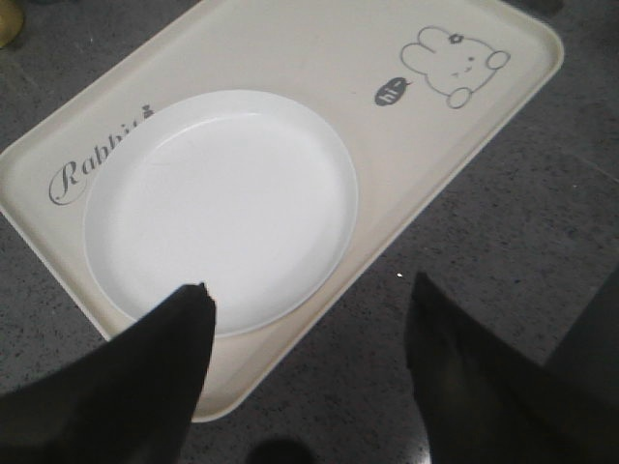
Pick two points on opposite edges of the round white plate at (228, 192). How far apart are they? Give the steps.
Real span: about 18.1 cm
Opposite edges: (92, 184), (350, 234)
Span in pixels = sqrt((350 - 92)^2 + (234 - 184)^2) = 263 px
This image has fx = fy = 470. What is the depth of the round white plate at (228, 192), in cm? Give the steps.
Distance from the camera = focal length * real span / span in pixels = 470 * 18.1 / 263 = 32.3 cm
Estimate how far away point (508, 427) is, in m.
0.074
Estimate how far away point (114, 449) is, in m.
0.074
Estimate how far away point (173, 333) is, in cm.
9.3
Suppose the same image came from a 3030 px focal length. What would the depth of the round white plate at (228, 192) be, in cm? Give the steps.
Distance from the camera = focal length * real span / span in pixels = 3030 * 18.1 / 263 = 208.5 cm
